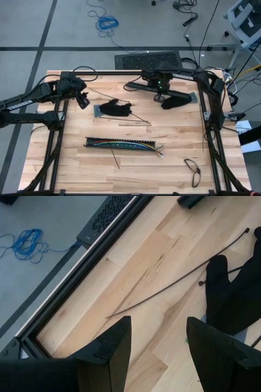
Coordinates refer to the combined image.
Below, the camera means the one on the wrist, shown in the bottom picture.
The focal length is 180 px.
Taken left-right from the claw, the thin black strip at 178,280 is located 4.7 centimeters right.
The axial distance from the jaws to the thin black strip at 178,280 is 20.2 centimeters.
